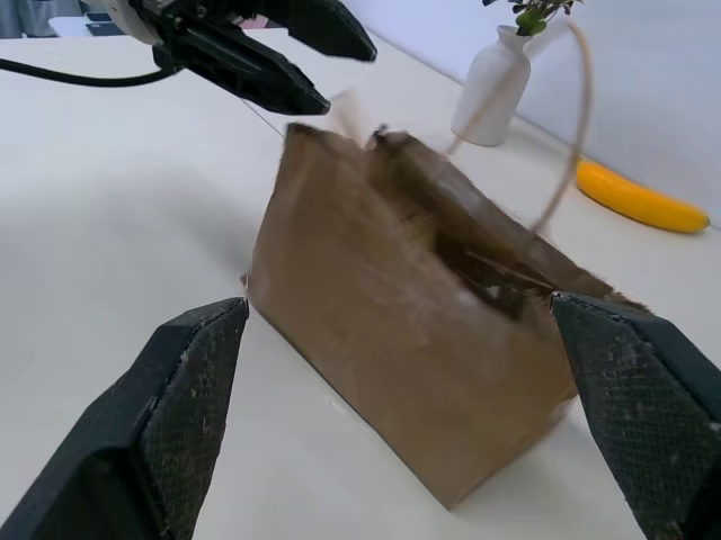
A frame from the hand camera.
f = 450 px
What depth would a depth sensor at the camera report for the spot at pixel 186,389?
6.9 centimetres

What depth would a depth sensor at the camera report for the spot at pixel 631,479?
7.4 centimetres

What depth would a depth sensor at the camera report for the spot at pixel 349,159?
20.8 centimetres

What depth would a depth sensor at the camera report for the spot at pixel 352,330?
24.2 centimetres

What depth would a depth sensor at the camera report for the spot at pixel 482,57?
57.3 centimetres

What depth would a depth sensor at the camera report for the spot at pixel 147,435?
5.8 centimetres

